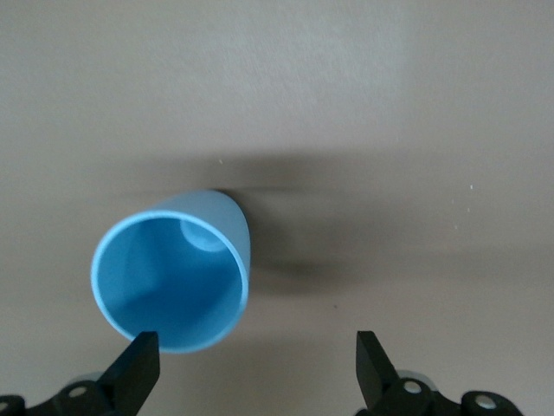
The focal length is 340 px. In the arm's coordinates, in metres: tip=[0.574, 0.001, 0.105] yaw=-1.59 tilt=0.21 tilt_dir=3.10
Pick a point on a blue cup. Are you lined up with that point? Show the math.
Blue cup: pixel (173, 281)
Going straight down, the gripper lands at: (267, 246)
Error right in the picture ≈ -0.068 m
Error up in the picture ≈ -0.011 m
Picture right, in the arm's axes = (cos(yaw), sin(yaw)) = (cos(-1.59), sin(-1.59)) = (-0.019, -1.000)
Picture up, in the arm's axes = (-sin(yaw), cos(yaw)) = (1.000, -0.019)
Move = error right × picture right + error up × picture up = -0.068 × (-0.019, -1.000) + (-0.011) × (1.000, -0.019) = (-0.010, 0.068) m
New position = tip + move = (0.574, 0.001) + (-0.010, 0.068) = (0.564, 0.069) m
Distance to move = √((-0.010)² + 0.068²) = 0.069 m
Lined up (within 0.02 m)? 0.069 ≥ 0.02, so no
